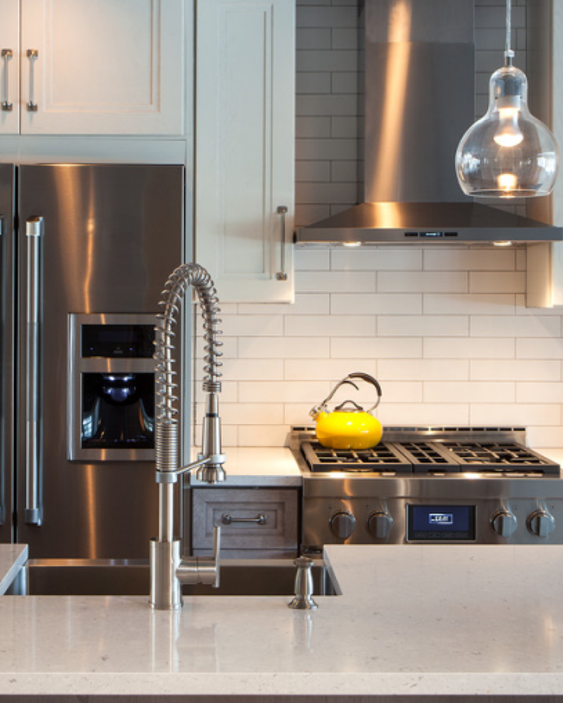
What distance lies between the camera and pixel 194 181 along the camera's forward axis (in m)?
3.79

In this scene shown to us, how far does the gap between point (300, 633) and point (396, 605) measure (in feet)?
0.86

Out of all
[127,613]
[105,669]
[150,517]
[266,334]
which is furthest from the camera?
[266,334]

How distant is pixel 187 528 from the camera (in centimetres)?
355

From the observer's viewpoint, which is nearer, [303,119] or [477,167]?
[477,167]

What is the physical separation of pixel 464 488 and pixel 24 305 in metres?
1.47

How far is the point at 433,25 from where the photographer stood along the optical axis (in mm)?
3936

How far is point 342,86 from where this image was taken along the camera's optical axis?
165 inches

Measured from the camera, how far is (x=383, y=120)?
12.8 ft

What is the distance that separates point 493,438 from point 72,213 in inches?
68.8

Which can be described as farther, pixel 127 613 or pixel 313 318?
pixel 313 318

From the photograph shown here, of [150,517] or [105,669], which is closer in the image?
[105,669]

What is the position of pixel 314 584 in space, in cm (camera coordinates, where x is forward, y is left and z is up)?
(233, -7, -48)

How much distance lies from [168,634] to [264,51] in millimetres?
2500

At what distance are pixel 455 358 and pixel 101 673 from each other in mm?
2827

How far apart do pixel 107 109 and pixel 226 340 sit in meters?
1.02

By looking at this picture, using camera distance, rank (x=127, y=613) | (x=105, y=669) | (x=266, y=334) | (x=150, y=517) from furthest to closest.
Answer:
(x=266, y=334)
(x=150, y=517)
(x=127, y=613)
(x=105, y=669)

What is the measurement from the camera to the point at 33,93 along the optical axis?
11.8 feet

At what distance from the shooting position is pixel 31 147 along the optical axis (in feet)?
11.8

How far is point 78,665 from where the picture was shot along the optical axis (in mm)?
1627

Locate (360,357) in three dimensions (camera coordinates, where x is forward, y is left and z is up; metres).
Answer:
(4.22, -0.29, -0.02)

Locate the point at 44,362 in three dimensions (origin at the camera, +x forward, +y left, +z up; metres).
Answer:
(3.46, 0.73, -0.03)

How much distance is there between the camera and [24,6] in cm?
359
